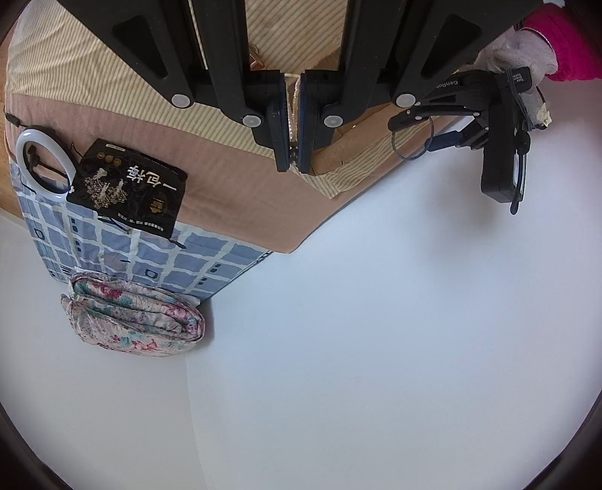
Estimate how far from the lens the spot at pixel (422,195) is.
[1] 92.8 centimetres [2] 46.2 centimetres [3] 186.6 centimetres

2

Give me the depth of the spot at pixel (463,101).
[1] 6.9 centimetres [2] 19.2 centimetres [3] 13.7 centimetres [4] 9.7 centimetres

3

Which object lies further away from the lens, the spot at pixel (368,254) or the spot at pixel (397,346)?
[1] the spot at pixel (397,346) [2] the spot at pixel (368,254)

2

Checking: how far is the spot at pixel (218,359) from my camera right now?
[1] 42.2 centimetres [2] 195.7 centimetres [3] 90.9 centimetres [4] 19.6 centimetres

3

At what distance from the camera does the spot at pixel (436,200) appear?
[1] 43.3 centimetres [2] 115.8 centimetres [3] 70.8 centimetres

1

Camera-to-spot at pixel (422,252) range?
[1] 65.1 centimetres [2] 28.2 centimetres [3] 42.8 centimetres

3

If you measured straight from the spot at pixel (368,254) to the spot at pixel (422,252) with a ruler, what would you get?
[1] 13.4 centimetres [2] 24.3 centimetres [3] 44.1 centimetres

1

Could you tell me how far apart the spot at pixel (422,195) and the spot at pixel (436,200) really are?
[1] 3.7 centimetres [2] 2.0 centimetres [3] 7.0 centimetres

1

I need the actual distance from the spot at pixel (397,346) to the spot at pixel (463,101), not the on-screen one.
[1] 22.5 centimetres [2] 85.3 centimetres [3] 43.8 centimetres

3

